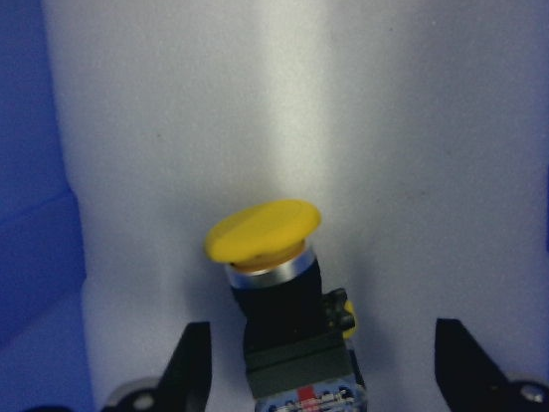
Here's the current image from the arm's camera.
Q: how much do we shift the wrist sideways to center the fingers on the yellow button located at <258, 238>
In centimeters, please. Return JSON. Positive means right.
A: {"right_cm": -2.1}
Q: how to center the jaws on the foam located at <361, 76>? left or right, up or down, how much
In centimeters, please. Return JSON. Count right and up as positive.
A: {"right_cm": 1.4, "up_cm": 9.1}
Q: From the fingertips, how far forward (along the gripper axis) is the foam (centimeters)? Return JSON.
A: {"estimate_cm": 1.4}
